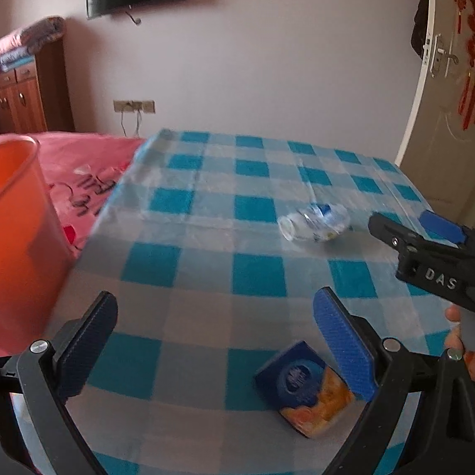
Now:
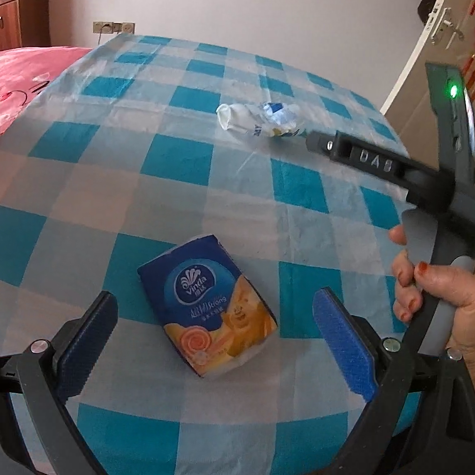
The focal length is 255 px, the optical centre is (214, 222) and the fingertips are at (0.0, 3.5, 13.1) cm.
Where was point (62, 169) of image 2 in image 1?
[161, 294]
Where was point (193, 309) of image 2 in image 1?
[298, 396]
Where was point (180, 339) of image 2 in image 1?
[292, 417]
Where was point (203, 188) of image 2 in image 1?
[284, 300]
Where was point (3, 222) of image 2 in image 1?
[122, 348]
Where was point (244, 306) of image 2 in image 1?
[331, 386]
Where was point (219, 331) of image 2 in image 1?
[316, 406]
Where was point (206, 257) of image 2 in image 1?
[301, 357]
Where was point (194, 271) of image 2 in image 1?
[295, 370]
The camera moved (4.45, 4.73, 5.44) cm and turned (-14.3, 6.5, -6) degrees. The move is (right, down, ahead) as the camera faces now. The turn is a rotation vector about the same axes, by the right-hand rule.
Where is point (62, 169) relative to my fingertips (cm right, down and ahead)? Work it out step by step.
Same point in image 1: (161, 294)
Lens distortion: too large to triangulate
Depth ≈ 18.2 cm
Right of the camera ≈ -12.6 cm
Down from the camera ≈ -4.4 cm
From the fingertips = (right, down, depth) − fingertips = (-12.6, -4.4, 18.2) − (0.0, 3.5, 13.1) = (-12.6, -7.9, 5.1) cm
Between the fingers? no
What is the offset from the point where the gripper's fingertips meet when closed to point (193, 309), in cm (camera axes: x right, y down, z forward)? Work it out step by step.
Same point in image 1: (298, 396)
Lens distortion: too large to triangulate
Depth ≈ 13.4 cm
Right of the camera ≈ -1.2 cm
Down from the camera ≈ 4.8 cm
From the fingertips = (right, down, depth) − fingertips = (-1.2, 4.8, 13.4) − (0.0, 3.5, 13.1) = (-1.2, 1.3, 0.3) cm
Between the fingers? maybe
